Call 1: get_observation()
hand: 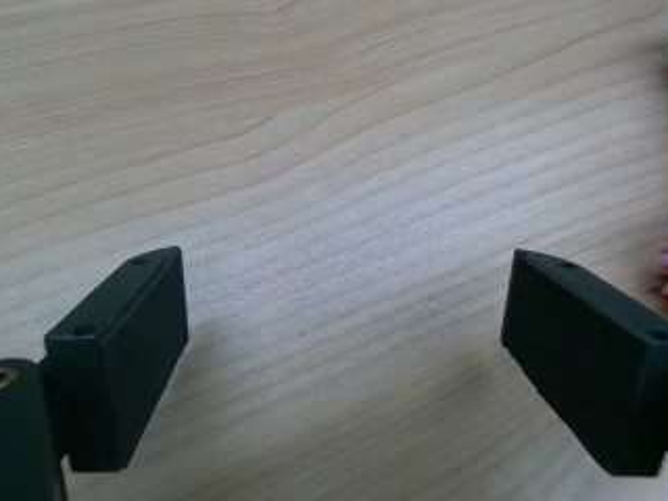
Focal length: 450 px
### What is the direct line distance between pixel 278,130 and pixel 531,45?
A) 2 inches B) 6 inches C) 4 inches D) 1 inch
C

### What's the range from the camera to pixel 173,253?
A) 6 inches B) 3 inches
B

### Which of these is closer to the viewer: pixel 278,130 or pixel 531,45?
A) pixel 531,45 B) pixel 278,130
B

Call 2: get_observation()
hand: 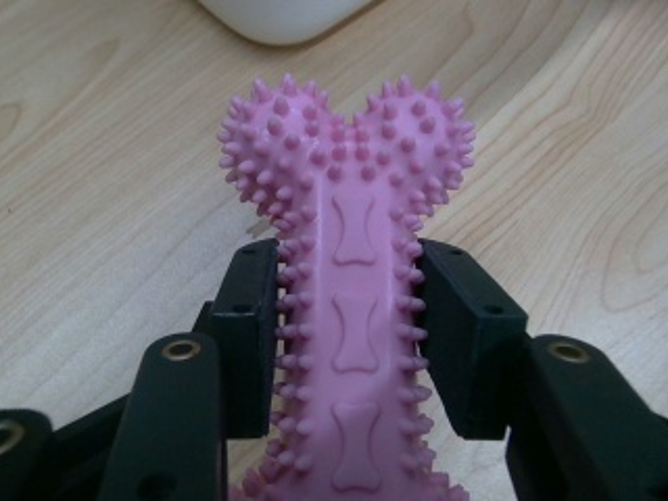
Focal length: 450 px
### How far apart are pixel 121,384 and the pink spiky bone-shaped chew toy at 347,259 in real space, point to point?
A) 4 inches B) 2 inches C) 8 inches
A

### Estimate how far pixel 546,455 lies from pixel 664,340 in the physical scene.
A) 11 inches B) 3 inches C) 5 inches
C

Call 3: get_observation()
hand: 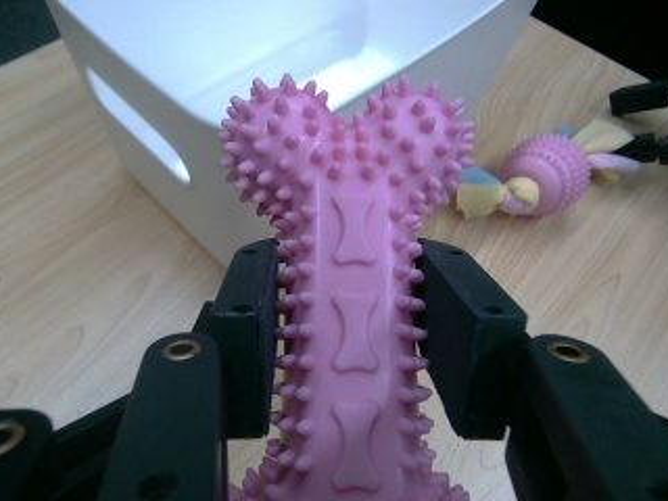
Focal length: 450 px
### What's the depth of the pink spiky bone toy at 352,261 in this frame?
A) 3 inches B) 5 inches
A

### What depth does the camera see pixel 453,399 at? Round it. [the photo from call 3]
3 inches

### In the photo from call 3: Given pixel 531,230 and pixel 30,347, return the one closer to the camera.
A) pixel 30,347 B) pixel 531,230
A

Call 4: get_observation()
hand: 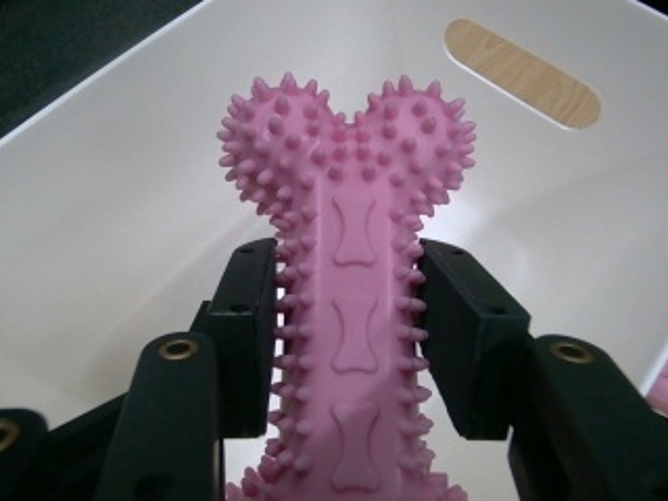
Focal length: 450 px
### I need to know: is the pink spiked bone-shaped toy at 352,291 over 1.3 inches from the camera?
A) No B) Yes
B

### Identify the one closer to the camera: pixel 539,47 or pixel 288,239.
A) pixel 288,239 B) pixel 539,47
A

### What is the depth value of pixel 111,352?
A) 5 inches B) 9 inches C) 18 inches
B

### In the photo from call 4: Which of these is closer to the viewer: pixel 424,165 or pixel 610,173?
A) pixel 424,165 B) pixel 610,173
A

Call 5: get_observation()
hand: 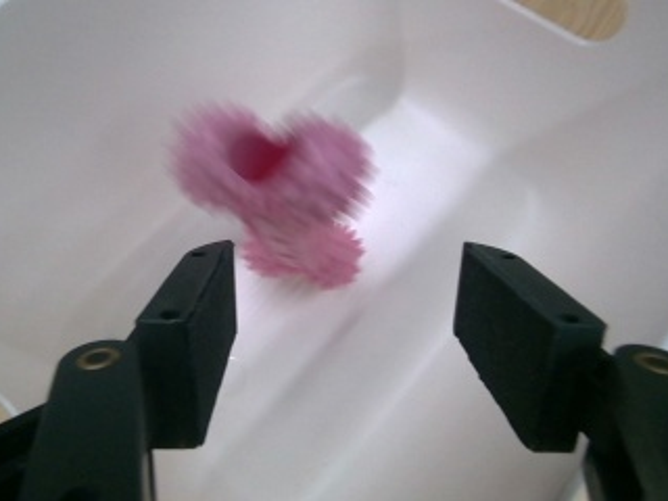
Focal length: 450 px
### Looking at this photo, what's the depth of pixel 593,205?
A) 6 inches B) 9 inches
B

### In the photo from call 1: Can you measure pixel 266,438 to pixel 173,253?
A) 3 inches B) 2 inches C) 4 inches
B

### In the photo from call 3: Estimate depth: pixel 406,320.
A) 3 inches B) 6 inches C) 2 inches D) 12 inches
A

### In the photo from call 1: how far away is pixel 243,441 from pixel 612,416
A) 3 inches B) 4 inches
A

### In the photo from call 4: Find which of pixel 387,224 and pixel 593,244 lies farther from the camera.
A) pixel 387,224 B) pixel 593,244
B

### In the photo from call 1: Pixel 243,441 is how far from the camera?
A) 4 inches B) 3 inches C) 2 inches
A

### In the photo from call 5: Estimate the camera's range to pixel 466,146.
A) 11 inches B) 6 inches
A

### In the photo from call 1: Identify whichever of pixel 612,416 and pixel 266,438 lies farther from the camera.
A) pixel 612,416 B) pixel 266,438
B

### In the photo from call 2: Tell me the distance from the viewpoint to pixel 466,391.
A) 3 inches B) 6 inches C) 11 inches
A

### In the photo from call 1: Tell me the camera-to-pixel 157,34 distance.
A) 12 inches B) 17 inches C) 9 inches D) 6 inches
D

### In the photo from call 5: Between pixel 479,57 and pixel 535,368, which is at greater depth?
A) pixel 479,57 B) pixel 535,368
A

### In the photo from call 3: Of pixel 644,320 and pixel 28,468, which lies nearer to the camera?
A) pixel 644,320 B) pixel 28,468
B

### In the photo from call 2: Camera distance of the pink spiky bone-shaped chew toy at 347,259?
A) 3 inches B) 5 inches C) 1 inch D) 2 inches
A

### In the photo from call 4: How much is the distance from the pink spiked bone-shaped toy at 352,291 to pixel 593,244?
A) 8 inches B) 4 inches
A

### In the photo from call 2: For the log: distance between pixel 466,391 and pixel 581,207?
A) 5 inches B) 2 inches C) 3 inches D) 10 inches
A

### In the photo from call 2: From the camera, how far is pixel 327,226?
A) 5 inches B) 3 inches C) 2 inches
B

